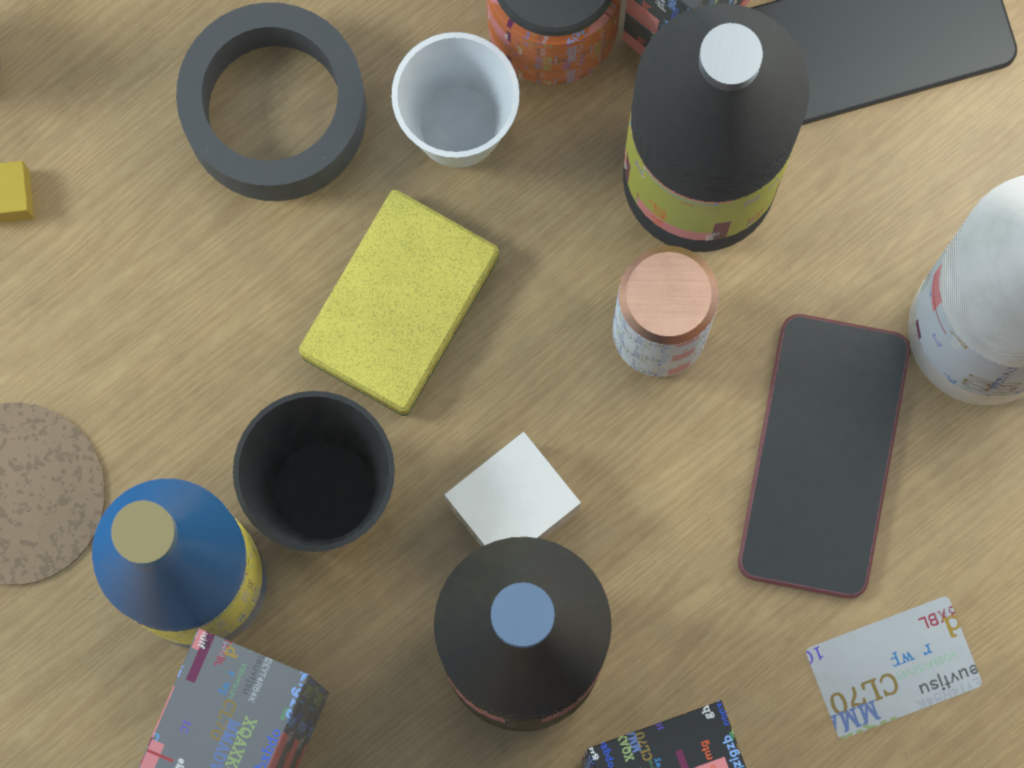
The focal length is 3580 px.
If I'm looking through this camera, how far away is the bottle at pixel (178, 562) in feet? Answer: 5.8 feet
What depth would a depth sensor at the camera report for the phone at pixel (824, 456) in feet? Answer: 6.6 feet
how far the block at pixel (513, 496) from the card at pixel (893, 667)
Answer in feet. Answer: 0.8 feet
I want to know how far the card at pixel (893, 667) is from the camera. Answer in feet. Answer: 6.6 feet
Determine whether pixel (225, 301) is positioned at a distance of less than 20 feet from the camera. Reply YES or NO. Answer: YES
